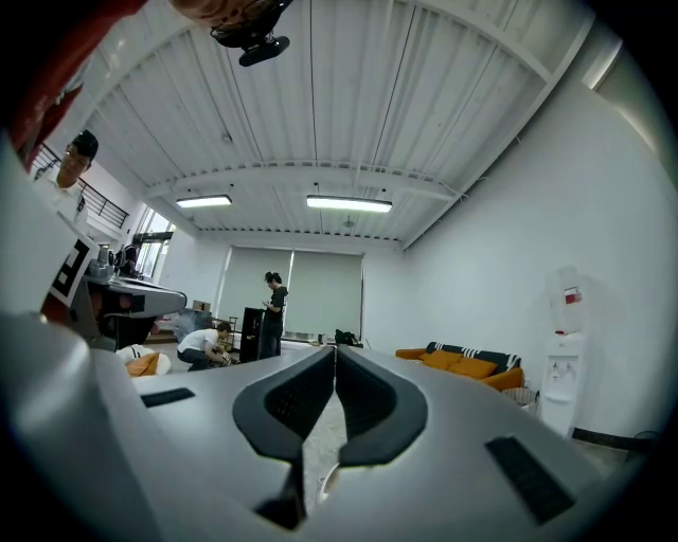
### Which is nearer in depth, point (420, 216) or point (299, 139)?
Point (299, 139)

### how much farther is point (227, 272) compared to point (481, 205)
201 cm

### Give me the depth of point (475, 355).
139 cm

### Nearer to camera: point (350, 252), or point (448, 238)?
Point (448, 238)

